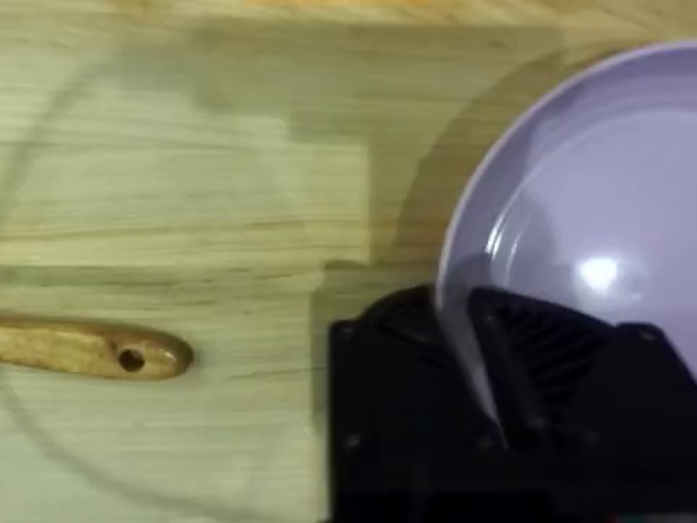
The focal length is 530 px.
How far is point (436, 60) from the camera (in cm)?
19.8
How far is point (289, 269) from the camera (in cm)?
21.0
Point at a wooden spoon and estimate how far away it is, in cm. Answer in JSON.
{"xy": [83, 347], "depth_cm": 20.1}
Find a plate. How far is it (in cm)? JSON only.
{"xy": [629, 211], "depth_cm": 20.1}
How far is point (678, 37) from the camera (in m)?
0.200
